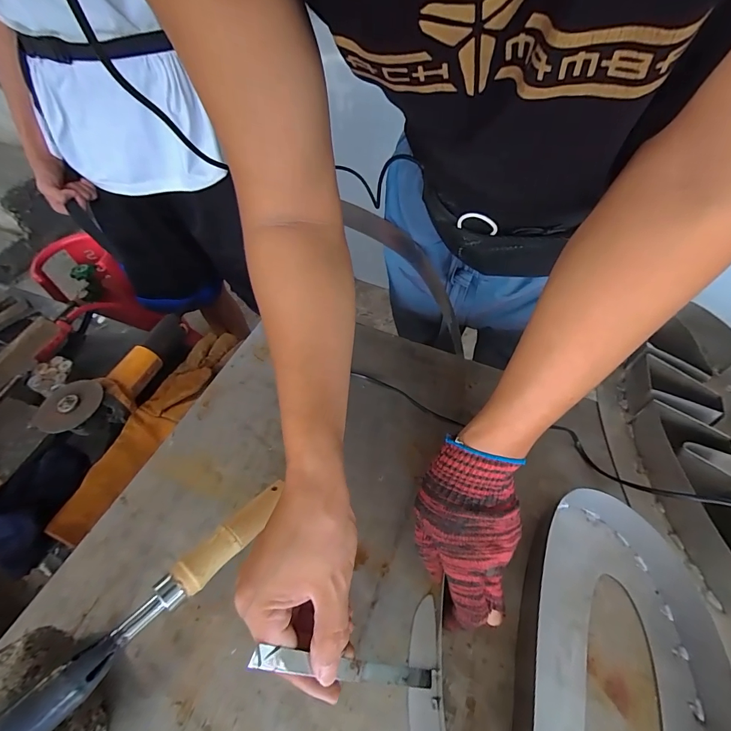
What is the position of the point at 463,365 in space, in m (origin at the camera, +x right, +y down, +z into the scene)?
(0.125, 0.000, 0.492)

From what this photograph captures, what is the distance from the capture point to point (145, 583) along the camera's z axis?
37.0cm

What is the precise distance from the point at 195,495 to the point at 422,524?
0.820 ft

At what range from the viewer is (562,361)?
284mm

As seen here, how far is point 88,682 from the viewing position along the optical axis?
0.269 meters

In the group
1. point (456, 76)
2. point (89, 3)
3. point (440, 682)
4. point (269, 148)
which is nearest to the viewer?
point (456, 76)

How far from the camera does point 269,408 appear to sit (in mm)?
477

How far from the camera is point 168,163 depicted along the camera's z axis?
0.669m

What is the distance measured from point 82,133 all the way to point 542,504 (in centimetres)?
86.7

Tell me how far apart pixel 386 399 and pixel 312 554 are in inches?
9.36

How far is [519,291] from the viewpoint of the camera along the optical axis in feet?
1.810

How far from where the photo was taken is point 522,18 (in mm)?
202

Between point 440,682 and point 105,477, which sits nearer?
point 440,682

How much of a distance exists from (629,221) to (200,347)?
2.255 ft

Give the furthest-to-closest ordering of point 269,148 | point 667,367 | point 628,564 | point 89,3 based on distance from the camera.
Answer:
point 89,3
point 667,367
point 628,564
point 269,148

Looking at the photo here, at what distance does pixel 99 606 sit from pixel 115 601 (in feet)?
0.048

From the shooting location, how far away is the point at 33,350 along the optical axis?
67.8 cm

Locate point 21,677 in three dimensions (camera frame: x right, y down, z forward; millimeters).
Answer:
(-251, 228, 282)

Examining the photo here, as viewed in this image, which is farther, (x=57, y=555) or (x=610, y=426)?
(x=57, y=555)

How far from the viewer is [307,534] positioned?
249mm

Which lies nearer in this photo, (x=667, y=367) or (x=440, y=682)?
(x=440, y=682)

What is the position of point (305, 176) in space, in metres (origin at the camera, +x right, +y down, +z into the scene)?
(-0.046, -0.147, 0.300)

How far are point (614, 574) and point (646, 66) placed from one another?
38.2 centimetres
